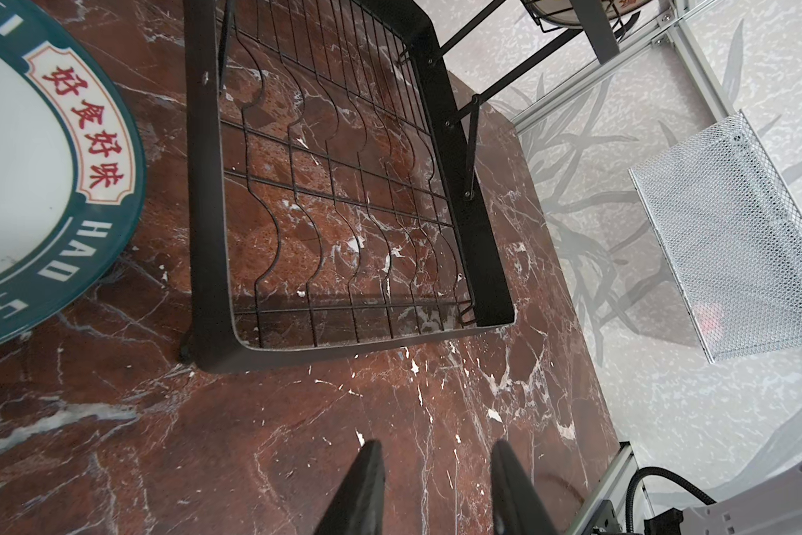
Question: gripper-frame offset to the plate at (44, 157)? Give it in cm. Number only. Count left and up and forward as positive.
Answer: (+20.4, +5.2, +12.0)

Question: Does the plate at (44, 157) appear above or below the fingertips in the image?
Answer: above

